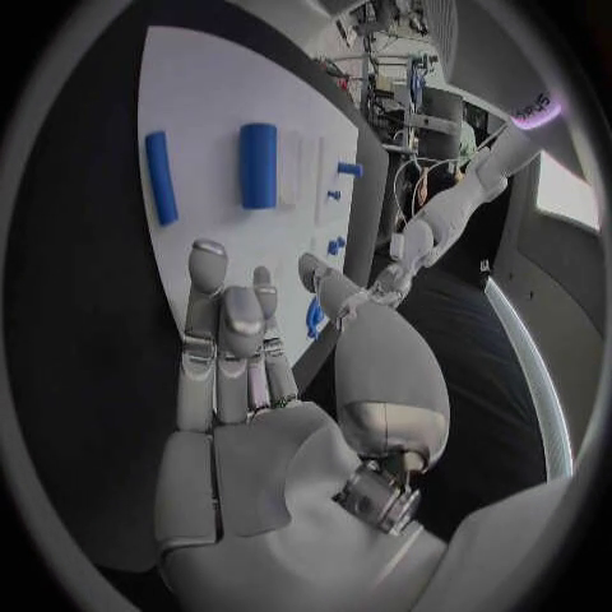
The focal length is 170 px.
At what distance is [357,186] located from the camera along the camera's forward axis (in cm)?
36.5

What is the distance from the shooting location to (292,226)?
8.46 inches

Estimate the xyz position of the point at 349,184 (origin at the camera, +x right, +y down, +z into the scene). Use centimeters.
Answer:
(10.1, -20.4, 31.8)

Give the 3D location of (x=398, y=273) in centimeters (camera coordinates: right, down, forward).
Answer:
(24.6, -6.5, 39.4)

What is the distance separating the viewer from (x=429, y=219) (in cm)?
35.1

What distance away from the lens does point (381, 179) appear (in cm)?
53.7

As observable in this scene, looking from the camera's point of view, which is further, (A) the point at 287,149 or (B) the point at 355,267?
(B) the point at 355,267

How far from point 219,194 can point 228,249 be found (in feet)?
0.14

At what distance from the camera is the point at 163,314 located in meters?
0.12

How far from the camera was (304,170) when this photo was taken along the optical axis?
0.20 metres

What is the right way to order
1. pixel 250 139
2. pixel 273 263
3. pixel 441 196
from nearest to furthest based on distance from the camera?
pixel 250 139 → pixel 273 263 → pixel 441 196

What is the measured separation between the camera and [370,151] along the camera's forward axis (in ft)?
1.22

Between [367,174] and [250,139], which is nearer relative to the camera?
[250,139]

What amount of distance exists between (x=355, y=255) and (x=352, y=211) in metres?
0.14

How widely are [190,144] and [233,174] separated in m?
0.04

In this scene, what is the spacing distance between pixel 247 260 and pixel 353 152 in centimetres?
29.7

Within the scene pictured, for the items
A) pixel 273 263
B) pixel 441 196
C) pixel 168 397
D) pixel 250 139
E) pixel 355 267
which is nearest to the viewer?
pixel 250 139

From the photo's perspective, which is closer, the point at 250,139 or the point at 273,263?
the point at 250,139

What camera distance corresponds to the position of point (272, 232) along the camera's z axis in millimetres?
189

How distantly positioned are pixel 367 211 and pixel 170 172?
1.737ft

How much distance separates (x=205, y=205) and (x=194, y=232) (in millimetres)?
20

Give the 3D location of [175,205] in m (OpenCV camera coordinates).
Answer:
(-0.084, -0.053, 0.088)

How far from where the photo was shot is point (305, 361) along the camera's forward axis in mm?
409
